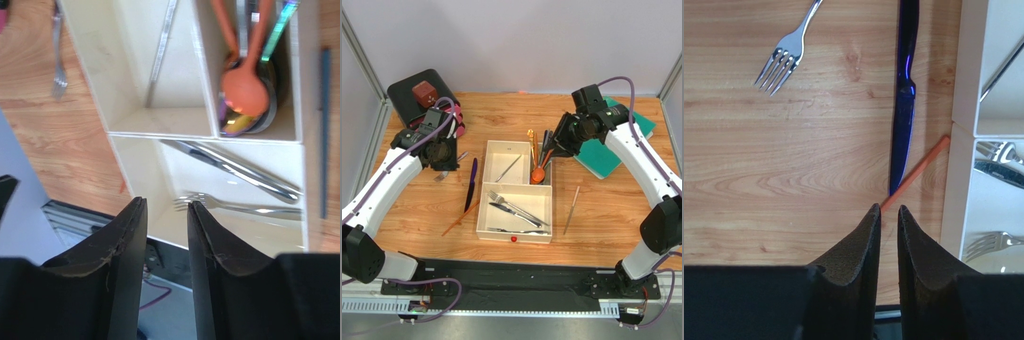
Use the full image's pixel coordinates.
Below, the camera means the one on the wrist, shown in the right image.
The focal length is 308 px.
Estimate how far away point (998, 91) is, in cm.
30.0
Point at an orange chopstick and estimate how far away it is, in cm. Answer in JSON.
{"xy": [915, 173], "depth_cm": 32.2}
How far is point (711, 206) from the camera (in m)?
0.320
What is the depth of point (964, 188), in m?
0.269
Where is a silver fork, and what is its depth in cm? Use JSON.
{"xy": [787, 53], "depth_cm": 27.5}
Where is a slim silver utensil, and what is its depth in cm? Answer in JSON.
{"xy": [1018, 49], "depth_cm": 28.6}
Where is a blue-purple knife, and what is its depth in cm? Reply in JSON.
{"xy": [905, 92], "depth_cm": 29.2}
